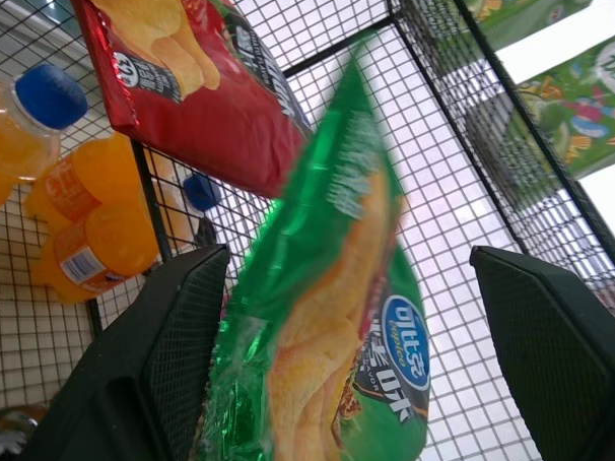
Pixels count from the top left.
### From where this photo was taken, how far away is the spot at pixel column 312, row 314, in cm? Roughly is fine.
9

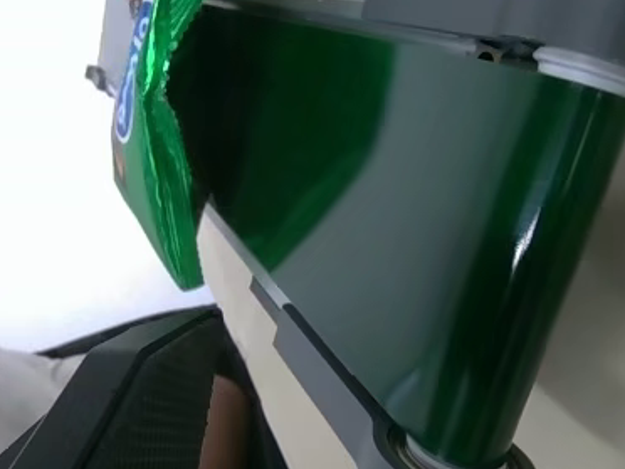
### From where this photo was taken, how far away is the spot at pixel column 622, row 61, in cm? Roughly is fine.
10

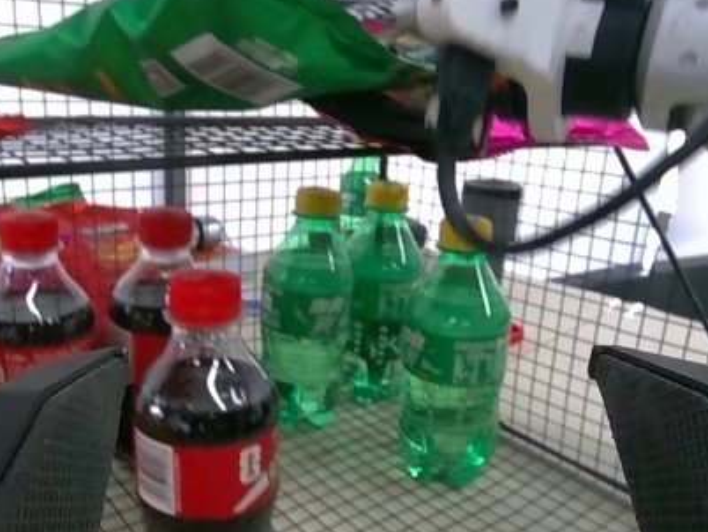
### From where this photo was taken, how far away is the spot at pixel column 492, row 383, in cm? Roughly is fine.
39

